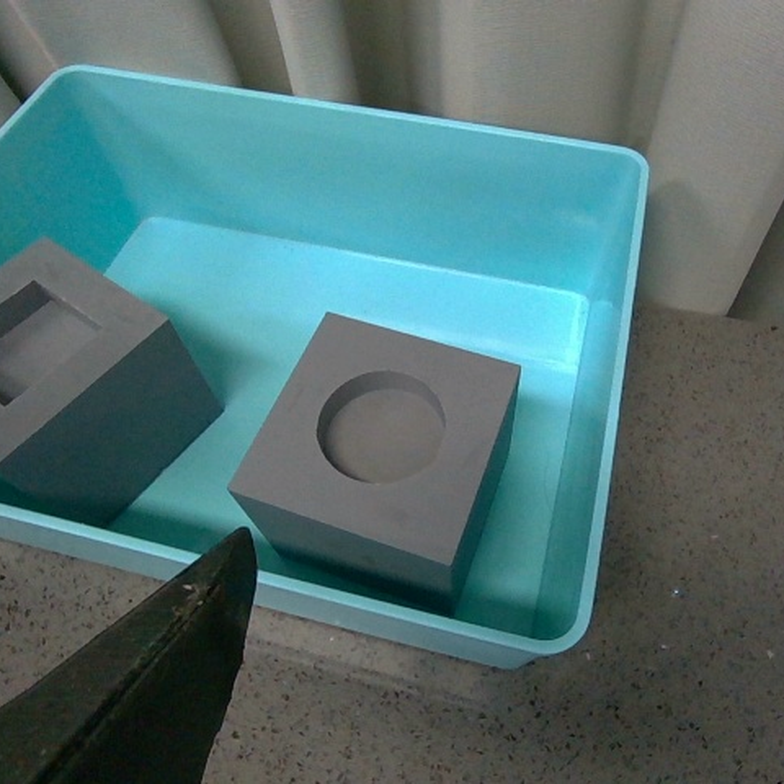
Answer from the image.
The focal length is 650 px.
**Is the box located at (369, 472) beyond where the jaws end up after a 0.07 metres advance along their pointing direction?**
yes

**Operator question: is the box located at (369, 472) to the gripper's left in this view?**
yes

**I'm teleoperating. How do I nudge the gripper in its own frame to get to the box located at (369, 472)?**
left 0.042 metres; down 0.082 metres; forward 0.130 metres

